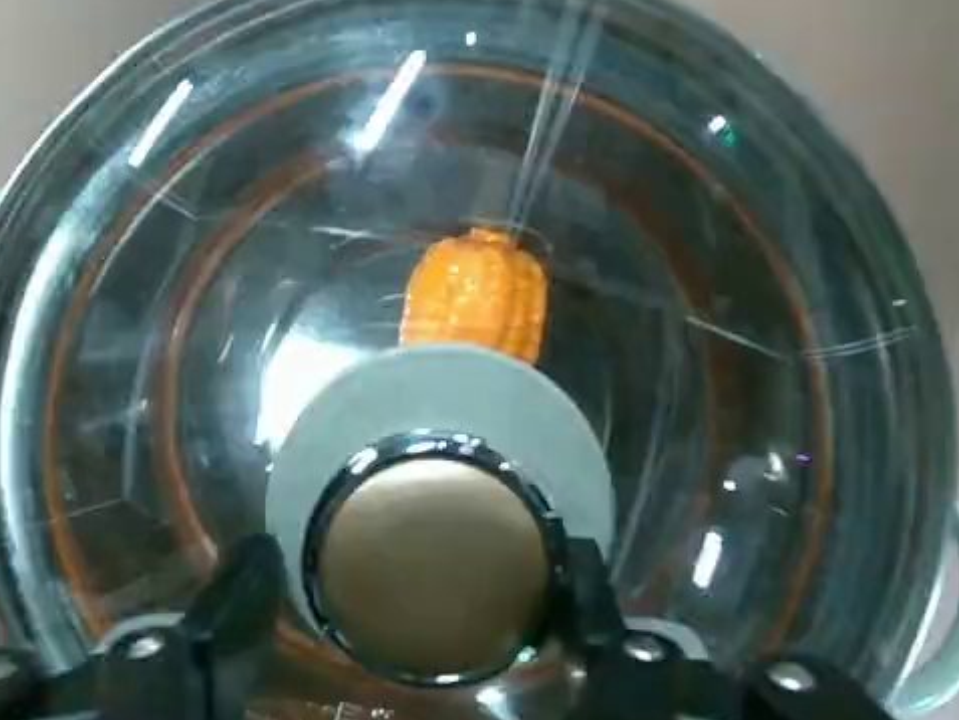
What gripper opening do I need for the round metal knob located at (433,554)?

4.0 cm

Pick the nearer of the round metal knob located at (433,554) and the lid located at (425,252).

the round metal knob

